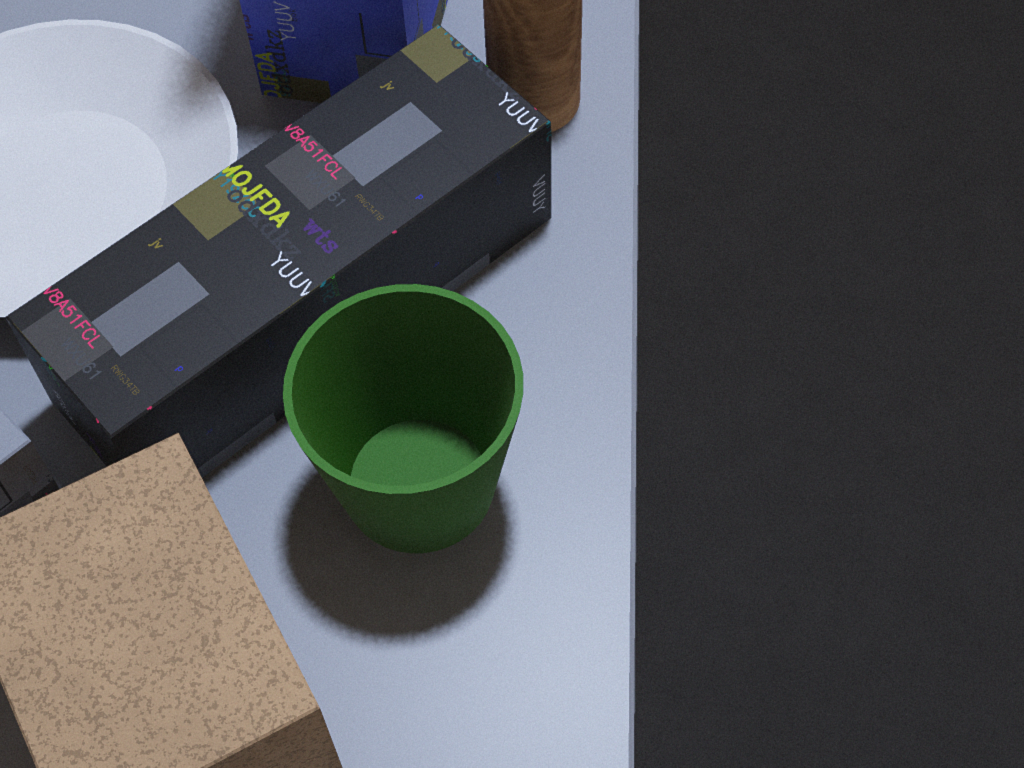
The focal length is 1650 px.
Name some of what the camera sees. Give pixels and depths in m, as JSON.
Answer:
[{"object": "cup", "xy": [407, 411], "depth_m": 0.639}]

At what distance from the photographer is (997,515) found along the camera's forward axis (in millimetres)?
1618

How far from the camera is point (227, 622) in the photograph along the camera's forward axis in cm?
52.7

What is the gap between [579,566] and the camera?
0.616 meters

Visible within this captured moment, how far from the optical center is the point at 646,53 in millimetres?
1918

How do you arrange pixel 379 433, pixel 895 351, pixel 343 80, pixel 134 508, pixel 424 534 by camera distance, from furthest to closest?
pixel 895 351
pixel 343 80
pixel 379 433
pixel 424 534
pixel 134 508

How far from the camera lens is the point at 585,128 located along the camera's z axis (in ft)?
2.355

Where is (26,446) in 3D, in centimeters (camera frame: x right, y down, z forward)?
(-17.4, 2.2, 59.0)

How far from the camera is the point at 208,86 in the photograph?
70.3 cm

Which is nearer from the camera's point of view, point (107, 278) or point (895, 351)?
point (107, 278)

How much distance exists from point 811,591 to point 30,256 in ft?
3.452

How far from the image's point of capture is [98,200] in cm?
69.9

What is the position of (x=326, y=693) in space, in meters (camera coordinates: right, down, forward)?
(-0.067, 0.111, 0.594)

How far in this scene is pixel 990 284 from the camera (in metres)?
1.751

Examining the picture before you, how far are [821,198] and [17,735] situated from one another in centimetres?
136.7

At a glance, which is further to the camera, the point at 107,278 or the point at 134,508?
the point at 107,278

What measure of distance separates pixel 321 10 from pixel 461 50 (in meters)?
0.064

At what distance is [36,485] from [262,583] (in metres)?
0.091
